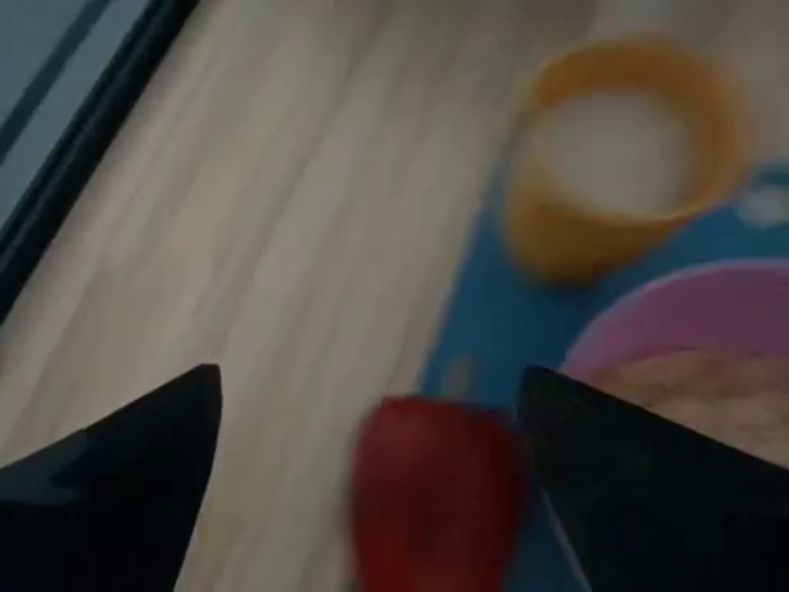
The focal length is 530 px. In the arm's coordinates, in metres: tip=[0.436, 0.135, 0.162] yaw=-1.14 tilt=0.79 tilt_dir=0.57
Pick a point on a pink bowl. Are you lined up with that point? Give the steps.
Pink bowl: pixel (768, 306)
Going straight down, the gripper lands at: (396, 462)
Offset right in the image ≈ 0.149 m
Offset up in the image ≈ 0.056 m
Image right, in the arm's axes = (cos(yaw), sin(yaw)) = (cos(-1.14), sin(-1.14)) = (0.418, -0.909)
Image up, in the arm's axes = (-sin(yaw), cos(yaw)) = (0.909, 0.418)
Move = offset right · image right + offset up · image up = 0.149 · (0.418, -0.909) + 0.056 · (0.909, 0.418) = (0.113, -0.112) m
New position = tip + move = (0.436, 0.135) + (0.113, -0.112) = (0.549, 0.023) m
Length of the move = √(0.113² + (-0.112)²) = 0.159 m
Lined up (within 0.02 m)? 0.159 ≥ 0.02, so no
